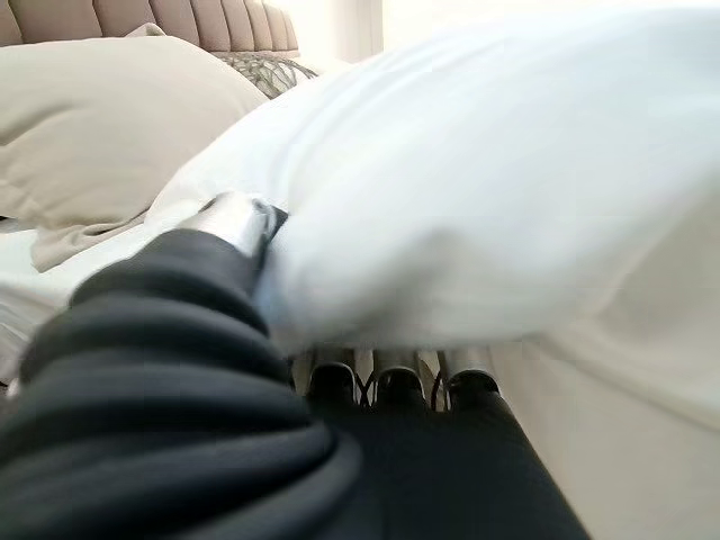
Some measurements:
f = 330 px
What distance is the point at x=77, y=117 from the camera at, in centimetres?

40.4 cm.

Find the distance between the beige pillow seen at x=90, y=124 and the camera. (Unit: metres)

0.408 m.

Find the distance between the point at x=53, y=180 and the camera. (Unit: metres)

0.387 m.

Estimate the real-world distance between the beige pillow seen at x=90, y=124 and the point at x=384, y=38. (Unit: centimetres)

243.3 cm.

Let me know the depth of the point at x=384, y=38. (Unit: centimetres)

226.1 cm.

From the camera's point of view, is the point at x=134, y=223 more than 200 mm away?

Yes.

